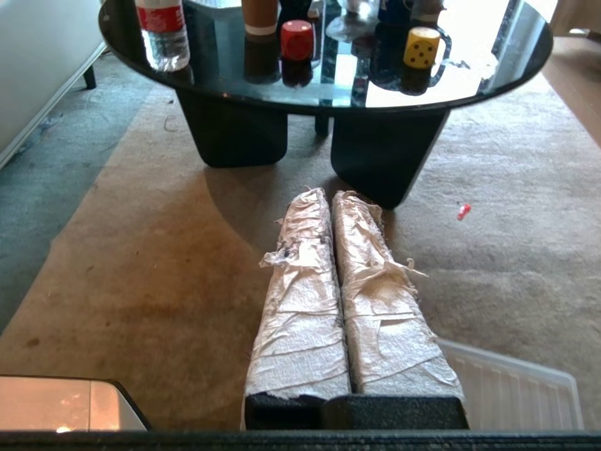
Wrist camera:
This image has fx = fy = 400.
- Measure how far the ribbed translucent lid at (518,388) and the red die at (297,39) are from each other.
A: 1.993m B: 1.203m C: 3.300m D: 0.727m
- D: 0.727m
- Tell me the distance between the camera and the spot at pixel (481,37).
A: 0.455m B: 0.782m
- B: 0.782m
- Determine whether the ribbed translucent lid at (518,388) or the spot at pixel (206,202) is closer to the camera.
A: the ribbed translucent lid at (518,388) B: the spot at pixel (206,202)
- A: the ribbed translucent lid at (518,388)
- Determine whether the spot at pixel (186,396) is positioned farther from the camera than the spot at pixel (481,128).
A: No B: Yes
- A: No
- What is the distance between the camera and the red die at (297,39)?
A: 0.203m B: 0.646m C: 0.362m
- B: 0.646m
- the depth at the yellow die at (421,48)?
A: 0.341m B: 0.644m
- B: 0.644m
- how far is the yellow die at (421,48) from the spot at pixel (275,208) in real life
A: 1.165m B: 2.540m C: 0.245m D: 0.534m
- D: 0.534m
